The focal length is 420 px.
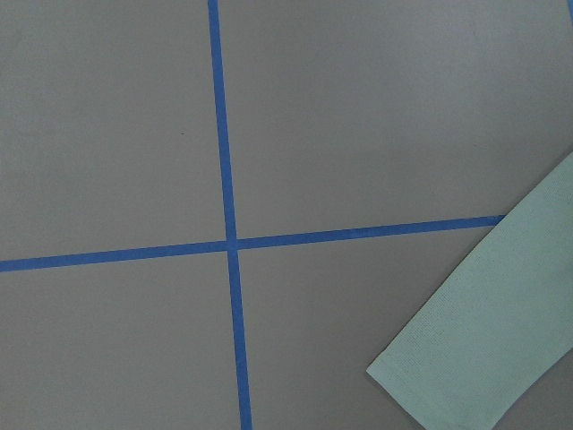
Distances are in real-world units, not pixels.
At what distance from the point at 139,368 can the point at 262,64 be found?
12.41 inches

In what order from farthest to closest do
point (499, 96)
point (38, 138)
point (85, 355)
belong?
point (499, 96) → point (38, 138) → point (85, 355)

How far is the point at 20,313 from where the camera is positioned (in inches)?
14.66

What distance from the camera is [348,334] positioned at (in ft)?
1.289

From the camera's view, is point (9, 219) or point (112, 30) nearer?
point (9, 219)

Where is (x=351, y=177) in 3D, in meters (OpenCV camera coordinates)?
(0.064, -0.039, 0.415)

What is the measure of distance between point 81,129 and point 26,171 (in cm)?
6.4

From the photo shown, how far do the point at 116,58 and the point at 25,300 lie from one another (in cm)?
24.5

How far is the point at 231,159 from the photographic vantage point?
0.408m

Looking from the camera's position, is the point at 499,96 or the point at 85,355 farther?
the point at 499,96

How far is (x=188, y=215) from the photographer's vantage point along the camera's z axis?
397mm

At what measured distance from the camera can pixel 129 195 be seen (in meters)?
0.395

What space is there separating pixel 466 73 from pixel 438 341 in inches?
10.99

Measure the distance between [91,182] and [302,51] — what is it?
0.246 metres

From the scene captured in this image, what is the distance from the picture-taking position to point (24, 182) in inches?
15.31

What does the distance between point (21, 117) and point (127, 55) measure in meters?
0.118

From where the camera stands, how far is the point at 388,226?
0.411m

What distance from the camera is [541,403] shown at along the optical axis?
398 mm

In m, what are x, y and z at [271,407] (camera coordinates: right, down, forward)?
(-0.014, 0.172, 0.378)

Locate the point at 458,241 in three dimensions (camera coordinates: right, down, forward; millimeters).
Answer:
(171, 24, 415)

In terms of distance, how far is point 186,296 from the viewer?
1.266ft

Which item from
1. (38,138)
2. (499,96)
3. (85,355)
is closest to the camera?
(85,355)

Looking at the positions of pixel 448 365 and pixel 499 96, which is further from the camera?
pixel 499 96
